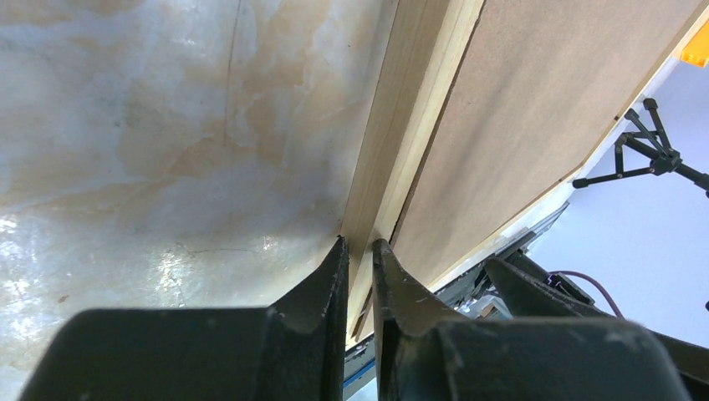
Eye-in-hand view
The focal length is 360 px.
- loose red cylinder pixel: not visible
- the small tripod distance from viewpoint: 521 mm
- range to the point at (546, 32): 153 mm
